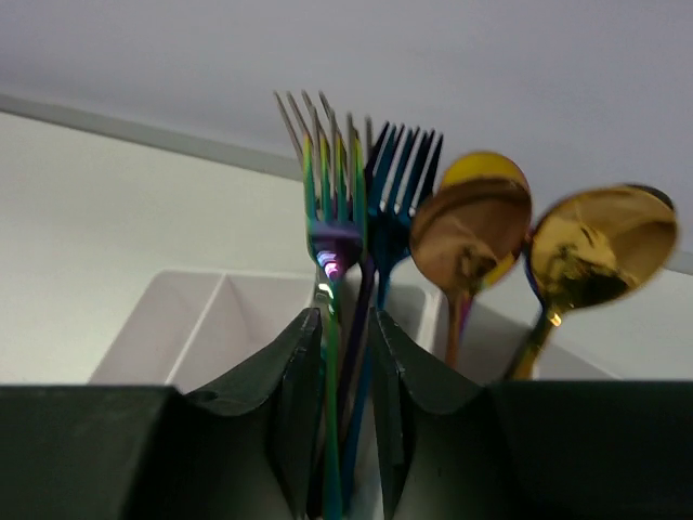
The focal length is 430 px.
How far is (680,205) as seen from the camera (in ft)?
1.050

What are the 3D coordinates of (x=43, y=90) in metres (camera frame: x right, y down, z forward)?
(-0.292, -0.164, 0.411)

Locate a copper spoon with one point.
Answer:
[471, 233]

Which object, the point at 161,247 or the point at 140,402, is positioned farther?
the point at 161,247

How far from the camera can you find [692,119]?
26.5cm

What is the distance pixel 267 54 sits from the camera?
31.0 centimetres

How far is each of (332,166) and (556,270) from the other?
88 mm

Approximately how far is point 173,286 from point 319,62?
0.186 meters

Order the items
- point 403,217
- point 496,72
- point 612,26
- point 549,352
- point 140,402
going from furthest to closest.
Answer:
point 496,72 > point 612,26 > point 549,352 > point 403,217 > point 140,402

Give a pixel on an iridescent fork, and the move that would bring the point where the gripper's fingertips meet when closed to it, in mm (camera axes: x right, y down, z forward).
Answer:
[330, 195], offset (-4, -44, 9)

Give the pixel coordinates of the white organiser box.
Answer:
[195,314]

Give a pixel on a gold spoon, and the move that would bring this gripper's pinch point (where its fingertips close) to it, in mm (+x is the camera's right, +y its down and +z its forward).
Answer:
(601, 249), offset (83, -24, -13)

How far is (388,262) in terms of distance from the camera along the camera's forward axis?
0.166 metres

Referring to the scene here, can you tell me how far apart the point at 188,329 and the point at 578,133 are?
0.289m

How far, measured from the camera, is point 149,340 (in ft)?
0.761

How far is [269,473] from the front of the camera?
5.7 centimetres

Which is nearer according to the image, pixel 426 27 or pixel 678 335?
pixel 426 27

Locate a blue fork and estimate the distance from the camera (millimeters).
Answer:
[395, 184], 153 millimeters

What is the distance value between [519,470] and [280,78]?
0.337 m

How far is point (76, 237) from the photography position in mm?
334

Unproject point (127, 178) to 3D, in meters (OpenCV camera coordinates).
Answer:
(-0.187, -0.070, 0.368)

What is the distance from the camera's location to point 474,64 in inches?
10.77
